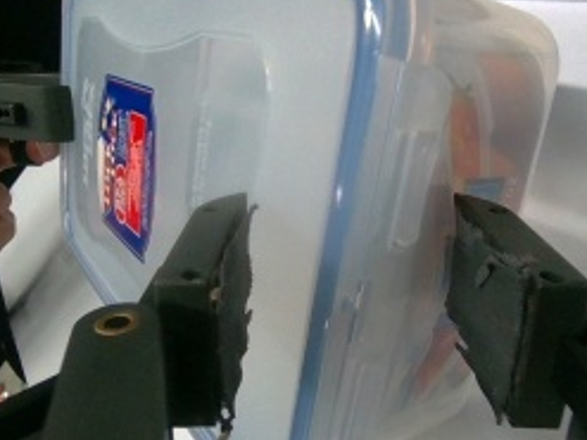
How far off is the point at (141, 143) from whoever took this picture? 180 millimeters
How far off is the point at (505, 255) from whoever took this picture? 80 millimeters
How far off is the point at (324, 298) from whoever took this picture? 87 millimeters
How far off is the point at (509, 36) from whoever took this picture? 117 millimeters
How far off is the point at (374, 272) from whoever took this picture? 87 millimeters
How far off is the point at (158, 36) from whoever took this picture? 164 millimeters
